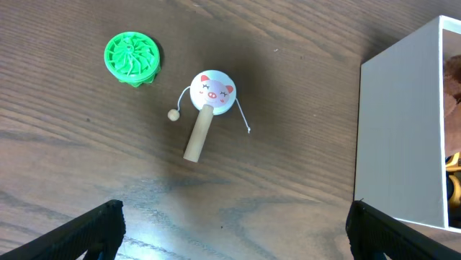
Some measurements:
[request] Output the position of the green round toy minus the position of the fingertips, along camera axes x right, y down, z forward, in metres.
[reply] (-0.096, -0.107, 0.131)
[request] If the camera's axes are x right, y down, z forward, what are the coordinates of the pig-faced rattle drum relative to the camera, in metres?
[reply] (-0.020, -0.040, 0.250)
